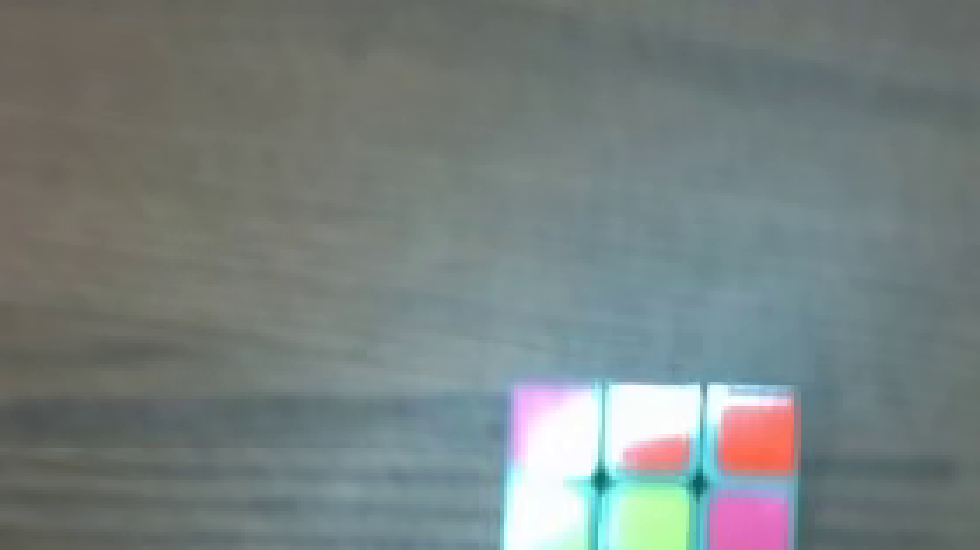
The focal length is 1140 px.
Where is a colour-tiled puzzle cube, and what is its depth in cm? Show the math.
Location: (649, 464)
Opposite edges: (505, 527), (792, 537)
Size in pixels = √((792 − 505)² + (537 − 527)²) = 287 px
Actual size ≈ 5.4 cm
Distance = focal length × actual size / size in pixels = 1140 × 5.4 / 287 = 21.4 cm
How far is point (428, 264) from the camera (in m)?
0.278
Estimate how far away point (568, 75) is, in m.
0.280
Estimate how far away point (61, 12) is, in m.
0.290
